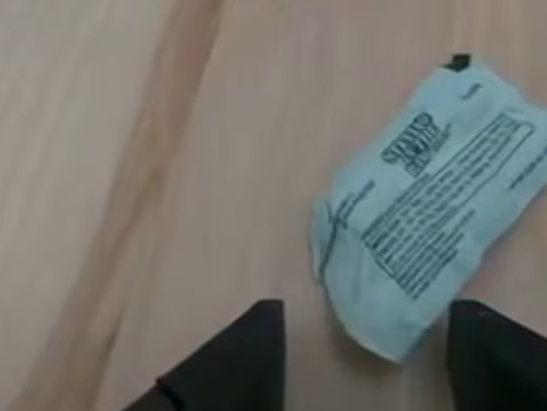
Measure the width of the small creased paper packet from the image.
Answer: Just about 3 cm.
